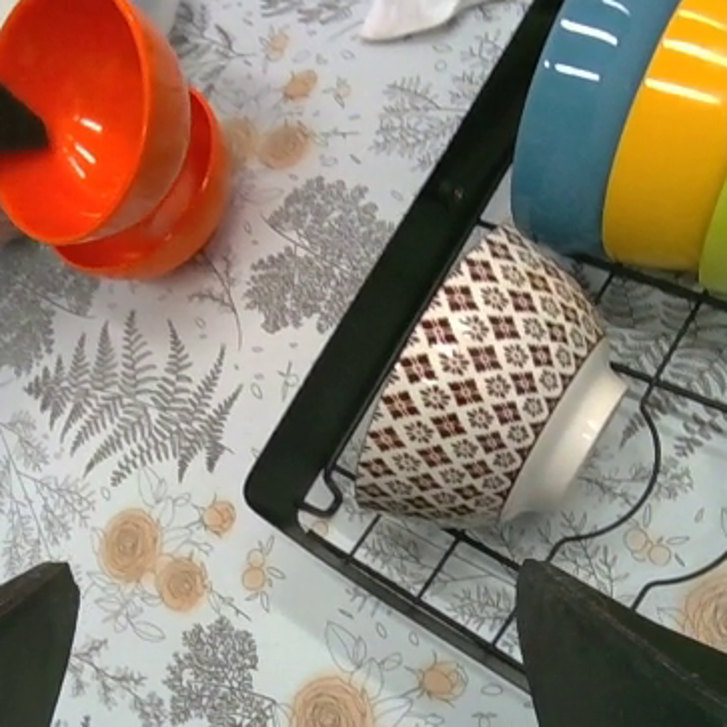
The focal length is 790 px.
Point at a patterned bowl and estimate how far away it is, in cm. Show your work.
Location: (481, 381)
Edge pixels: (425, 519), (571, 275)
Apparent span = √((571 − 425)² + (519 − 275)²) = 284 px
Real span ≈ 9.4 cm
Depth = focal length × real span / apparent span = 790 × 9.4 / 284 = 26.1 cm
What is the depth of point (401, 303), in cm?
33.2
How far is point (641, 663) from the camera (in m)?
0.09
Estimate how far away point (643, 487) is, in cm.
31.7
